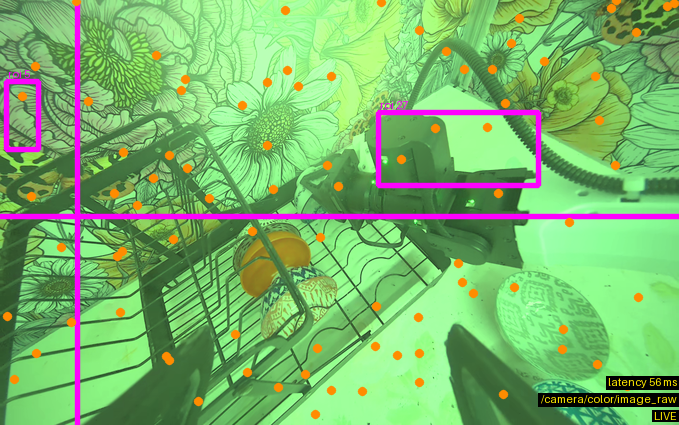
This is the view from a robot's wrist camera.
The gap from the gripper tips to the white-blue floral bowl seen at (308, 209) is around 380mm.
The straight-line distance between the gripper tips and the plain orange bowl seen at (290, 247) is 291mm.
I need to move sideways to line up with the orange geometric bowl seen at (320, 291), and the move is 12mm to the left.
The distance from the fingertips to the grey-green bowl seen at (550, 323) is 403mm.
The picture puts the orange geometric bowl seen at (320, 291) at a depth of 329mm.
